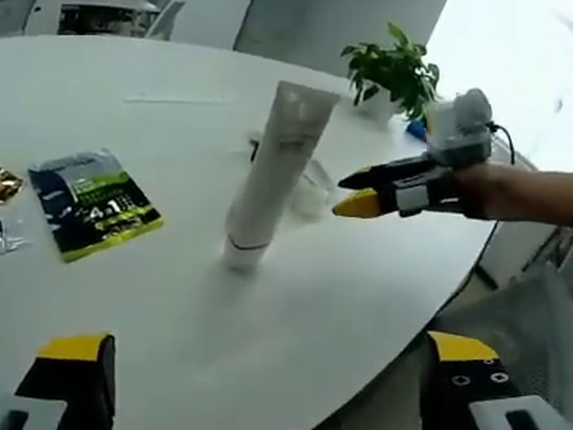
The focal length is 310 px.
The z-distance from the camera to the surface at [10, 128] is 31 cm.
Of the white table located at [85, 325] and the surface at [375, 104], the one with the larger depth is the surface at [375, 104].
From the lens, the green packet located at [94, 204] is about 29 cm away.
